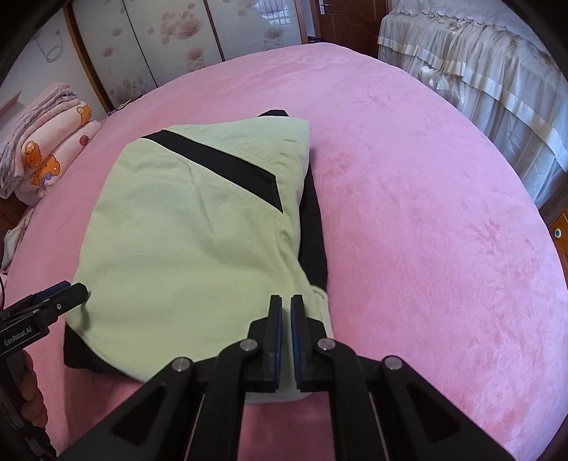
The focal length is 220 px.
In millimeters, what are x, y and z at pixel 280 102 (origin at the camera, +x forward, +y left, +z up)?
(340, 7, 228)

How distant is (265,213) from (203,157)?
115 mm

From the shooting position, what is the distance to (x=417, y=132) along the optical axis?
23.6 cm

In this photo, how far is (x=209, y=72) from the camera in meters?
0.770

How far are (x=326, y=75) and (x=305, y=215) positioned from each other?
434 millimetres

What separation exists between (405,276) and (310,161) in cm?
14.8

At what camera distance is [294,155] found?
0.205 m

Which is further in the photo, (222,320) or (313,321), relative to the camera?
(222,320)

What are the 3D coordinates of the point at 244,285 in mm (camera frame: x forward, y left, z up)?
(147, 28, -38)

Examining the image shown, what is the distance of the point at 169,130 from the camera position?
27.6 centimetres

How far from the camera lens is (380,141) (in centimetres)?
23.0

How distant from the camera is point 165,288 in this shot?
5.95 inches

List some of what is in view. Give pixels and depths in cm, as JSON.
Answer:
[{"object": "bed", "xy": [426, 230], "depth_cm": 15.6}]

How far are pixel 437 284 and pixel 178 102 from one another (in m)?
0.775

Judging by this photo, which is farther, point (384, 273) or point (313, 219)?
point (313, 219)

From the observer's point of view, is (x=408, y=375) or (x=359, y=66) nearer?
(x=408, y=375)

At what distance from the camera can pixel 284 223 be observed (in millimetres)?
169

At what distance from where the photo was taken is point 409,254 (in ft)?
0.485
